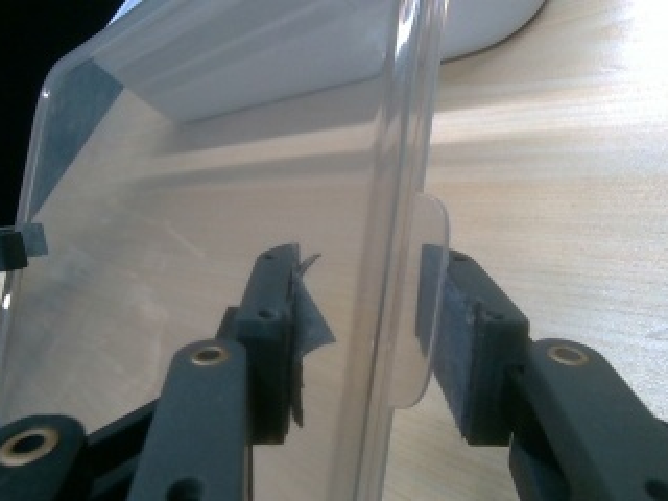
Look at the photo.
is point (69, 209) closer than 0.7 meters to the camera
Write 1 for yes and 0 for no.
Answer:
1
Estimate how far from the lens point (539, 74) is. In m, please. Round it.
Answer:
~0.18 meters.
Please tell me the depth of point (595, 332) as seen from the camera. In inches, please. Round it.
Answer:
~5 inches.
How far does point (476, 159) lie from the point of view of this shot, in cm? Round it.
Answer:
~18 centimeters.
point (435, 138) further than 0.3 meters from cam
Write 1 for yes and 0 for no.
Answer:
0
